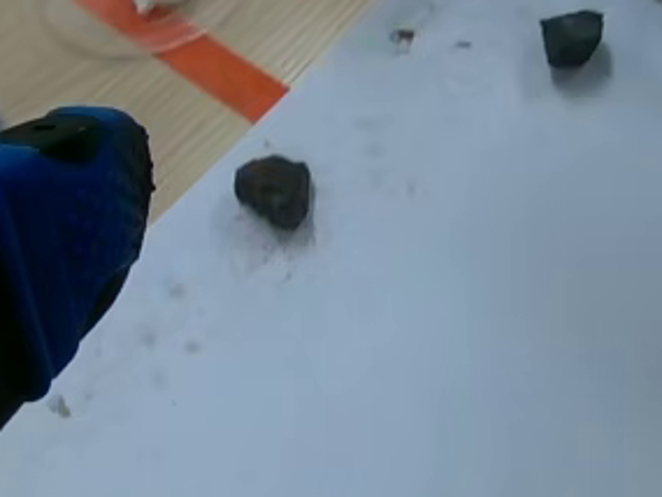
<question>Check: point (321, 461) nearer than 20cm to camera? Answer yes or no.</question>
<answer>No.</answer>
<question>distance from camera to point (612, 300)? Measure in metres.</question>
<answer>It's roughly 0.281m from the lens.</answer>
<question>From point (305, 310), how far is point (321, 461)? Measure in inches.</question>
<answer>Looks like 1.9in.</answer>
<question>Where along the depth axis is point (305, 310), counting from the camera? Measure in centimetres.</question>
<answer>About 29.7cm.</answer>
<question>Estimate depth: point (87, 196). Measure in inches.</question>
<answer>I'd estimate 3.9in.</answer>
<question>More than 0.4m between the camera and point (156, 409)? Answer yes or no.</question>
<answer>No.</answer>
